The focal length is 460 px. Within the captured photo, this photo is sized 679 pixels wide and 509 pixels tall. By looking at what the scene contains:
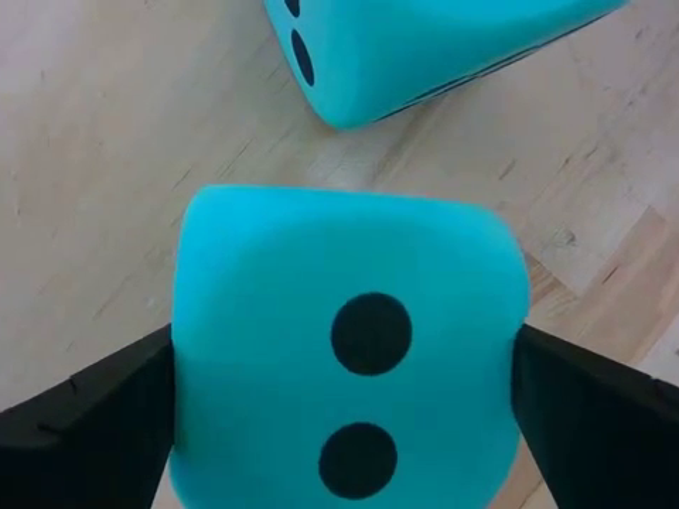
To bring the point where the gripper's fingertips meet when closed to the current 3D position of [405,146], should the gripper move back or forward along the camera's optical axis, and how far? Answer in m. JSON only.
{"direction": "forward", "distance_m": 0.062}

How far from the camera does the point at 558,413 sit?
87mm

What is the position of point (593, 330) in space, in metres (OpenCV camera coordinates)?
(0.106, 0.032, 0.199)

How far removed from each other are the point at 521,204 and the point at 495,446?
0.110m

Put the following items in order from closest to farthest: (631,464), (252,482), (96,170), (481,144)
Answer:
(631,464) → (252,482) → (96,170) → (481,144)

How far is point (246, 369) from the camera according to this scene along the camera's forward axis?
88mm

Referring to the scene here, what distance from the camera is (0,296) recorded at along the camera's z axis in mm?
149

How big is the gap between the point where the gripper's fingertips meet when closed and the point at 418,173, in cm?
8.6

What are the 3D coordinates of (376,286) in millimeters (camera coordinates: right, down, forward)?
(7, 6, 92)

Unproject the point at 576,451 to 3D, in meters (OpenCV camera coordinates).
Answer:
(0.041, 0.035, 0.082)

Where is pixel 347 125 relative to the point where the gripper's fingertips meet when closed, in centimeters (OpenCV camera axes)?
(0.0, -5.6, 1.7)

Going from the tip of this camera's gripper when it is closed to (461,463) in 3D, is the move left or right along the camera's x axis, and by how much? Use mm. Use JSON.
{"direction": "right", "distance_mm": 24}

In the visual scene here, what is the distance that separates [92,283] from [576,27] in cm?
15.9

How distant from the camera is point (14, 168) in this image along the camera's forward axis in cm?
14.5

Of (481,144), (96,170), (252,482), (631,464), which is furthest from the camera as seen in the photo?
(481,144)

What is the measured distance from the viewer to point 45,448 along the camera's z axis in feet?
0.170

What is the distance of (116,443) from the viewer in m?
0.068

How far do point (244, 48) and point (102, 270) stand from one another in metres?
0.092

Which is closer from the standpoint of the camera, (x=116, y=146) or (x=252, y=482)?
(x=252, y=482)

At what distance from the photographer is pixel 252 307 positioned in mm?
87

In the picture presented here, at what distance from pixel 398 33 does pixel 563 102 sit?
0.120 metres

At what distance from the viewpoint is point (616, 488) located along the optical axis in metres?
0.074

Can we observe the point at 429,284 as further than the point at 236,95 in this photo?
No

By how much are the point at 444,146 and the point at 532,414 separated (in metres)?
0.109

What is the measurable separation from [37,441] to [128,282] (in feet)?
0.368

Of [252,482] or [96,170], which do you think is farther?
[96,170]

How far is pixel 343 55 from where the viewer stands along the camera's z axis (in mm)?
100
